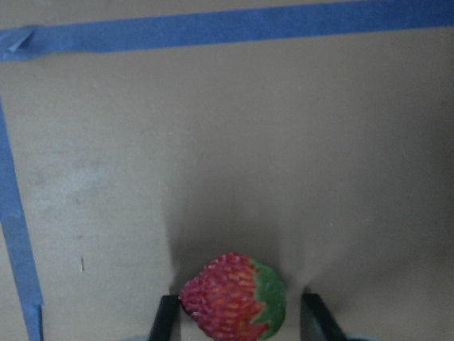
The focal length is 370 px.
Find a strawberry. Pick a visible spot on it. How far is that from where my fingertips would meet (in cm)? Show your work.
Where the fingertips would meet: at (239, 315), depth ≈ 16.0 cm
Strawberry: at (234, 300), depth ≈ 12.1 cm
Forward = object depth - fingertip depth = 12.1 - 16.0 = -3.9 cm
Right of the fingertips ≈ -0.5 cm
Down from the fingertips ≈ -1.9 cm
Straight-line distance = √(forward² + right² + down²) = √((-3.9)² + (-0.5)² + (-1.9)²) = 4.4 cm
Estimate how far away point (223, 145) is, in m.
0.134
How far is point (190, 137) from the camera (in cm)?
13.3
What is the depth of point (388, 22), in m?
0.120
